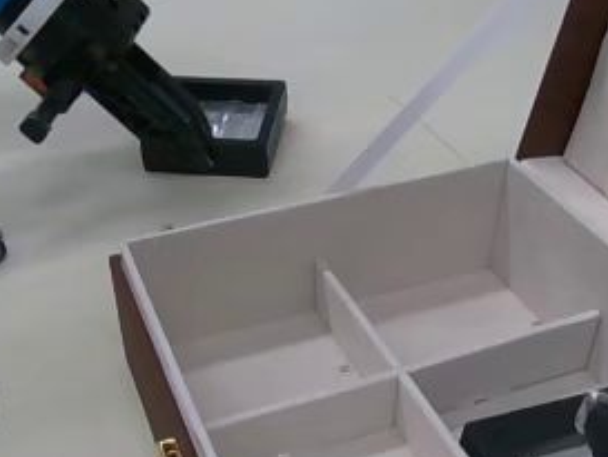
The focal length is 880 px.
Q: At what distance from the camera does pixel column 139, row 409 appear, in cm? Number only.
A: 33
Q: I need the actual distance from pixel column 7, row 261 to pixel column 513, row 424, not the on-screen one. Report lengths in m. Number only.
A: 0.25
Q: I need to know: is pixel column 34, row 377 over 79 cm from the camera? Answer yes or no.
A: no
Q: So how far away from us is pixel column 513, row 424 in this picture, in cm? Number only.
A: 29
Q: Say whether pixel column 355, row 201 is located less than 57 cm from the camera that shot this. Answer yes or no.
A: yes
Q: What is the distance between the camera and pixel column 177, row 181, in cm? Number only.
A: 46
